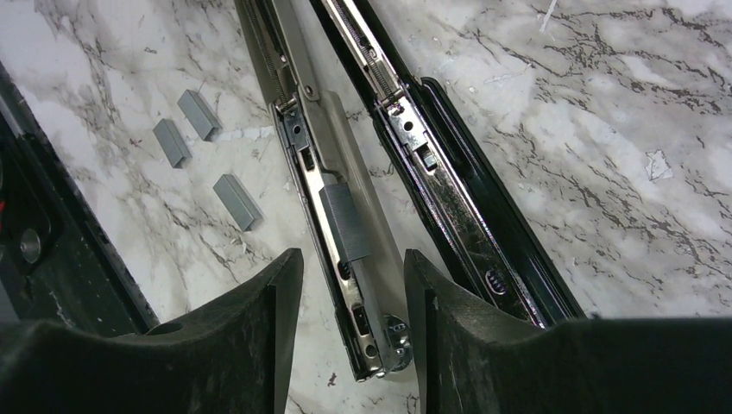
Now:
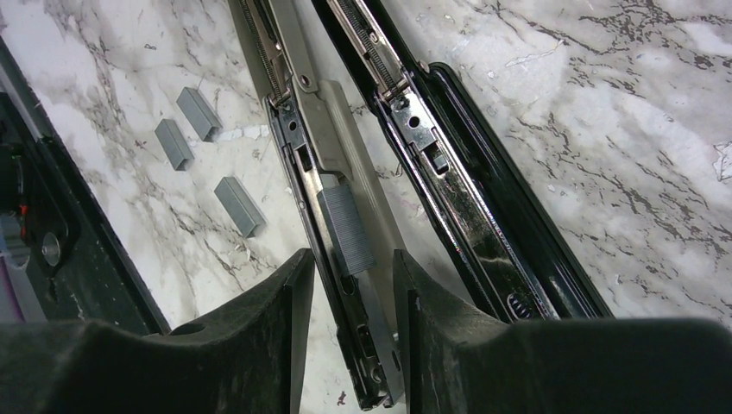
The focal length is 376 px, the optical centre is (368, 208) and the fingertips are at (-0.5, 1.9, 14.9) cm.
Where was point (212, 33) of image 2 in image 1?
[215, 41]
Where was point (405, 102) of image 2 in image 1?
[400, 109]
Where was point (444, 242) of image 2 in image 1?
[430, 231]
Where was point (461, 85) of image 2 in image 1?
[447, 98]
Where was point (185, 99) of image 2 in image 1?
[186, 101]
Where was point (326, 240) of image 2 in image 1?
[325, 231]
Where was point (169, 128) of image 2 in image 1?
[168, 128]
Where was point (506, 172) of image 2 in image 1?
[484, 171]
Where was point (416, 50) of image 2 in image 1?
[409, 66]
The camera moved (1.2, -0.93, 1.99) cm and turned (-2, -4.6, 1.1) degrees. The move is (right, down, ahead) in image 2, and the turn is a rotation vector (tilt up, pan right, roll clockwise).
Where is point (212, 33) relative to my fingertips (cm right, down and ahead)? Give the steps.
In image 1: (215, 41)
Lens distortion: small
Corrected for the turn = (215, 41) rotated by (2, 4.6, -1.1) degrees = (244, 33)
Disparity in x = 244 - 212 = 32 px
Pixels from centre = 244 - 368 = -124 px
Depth = (focal length * move right - pixels from centre * move ahead) / disparity = (376 * 1.2 - (-124) * 1.99) / 32 = (451.2 - (-246.76)) / 32 = 697.96 / 32 = 21.8 cm
Right of the camera: about -9.1 cm
Down from the camera: about -10.3 cm
From the fingertips = (right, down, depth) - fingertips = (-9.1, -10.3, 21.8) - (-0.5, 1.9, 14.9) = (-8.6, -12.2, 6.9) cm
Between the fingers? no
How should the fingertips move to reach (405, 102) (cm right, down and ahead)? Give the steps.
In image 1: (400, 109)
Lens distortion: small
Corrected for the turn = (400, 109) rotated by (2, 4.6, -1.1) degrees = (429, 93)
Disparity in x = 429 - 405 = 24 px
Pixels from centre = 429 - 368 = 61 px
Depth = (focal length * move right - pixels from centre * move ahead) / disparity = (376 * 1.2 - 61 * 1.99) / 24 = (451.2 - 121.39) / 24 = 329.81 / 24 = 13.7 cm
Right of the camera = (x - centre x) * depth / focal length = (405 - 368) * 13.7 / 376 = 1.3 cm
Down from the camera = (y - centre y) * depth / focal length = (102 - 208) * 13.7 / 376 = -3.9 cm
From the fingertips = (right, down, depth) - fingertips = (1.3, -3.9, 13.7) - (-0.5, 1.9, 14.9) = (1.8, -5.8, -1.2) cm
Between the fingers? no
